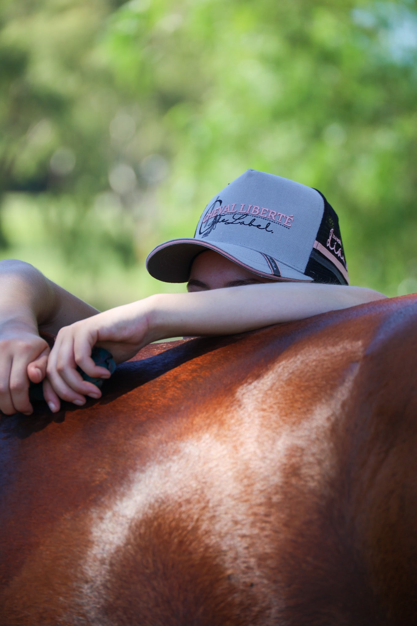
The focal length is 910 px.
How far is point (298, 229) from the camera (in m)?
1.087
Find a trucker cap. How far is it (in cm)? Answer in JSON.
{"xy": [262, 233], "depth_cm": 106.6}
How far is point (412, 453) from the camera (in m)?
0.693
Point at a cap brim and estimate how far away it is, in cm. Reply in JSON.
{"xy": [189, 248], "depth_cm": 108.7}
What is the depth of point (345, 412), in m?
0.711
